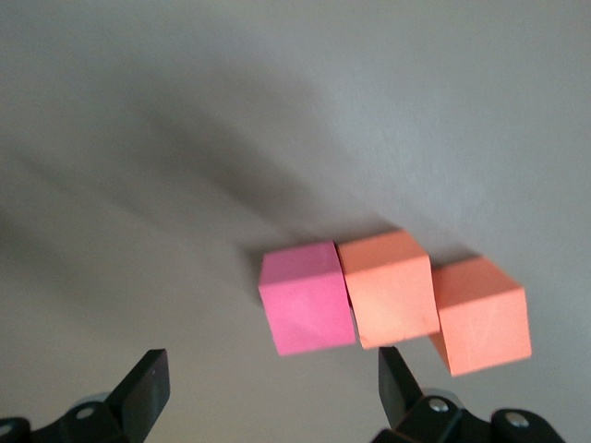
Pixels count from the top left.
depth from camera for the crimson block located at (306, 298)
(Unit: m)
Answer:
Approx. 0.253 metres
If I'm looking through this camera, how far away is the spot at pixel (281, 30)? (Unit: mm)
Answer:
Approx. 253 millimetres
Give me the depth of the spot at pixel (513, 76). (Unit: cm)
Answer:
Approx. 26.0 centimetres
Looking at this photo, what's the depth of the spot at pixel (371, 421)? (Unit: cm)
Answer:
Approx. 35.8 centimetres
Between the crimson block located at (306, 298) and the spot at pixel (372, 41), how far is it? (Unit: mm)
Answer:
Approx. 189 millimetres
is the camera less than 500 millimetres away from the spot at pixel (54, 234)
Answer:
Yes
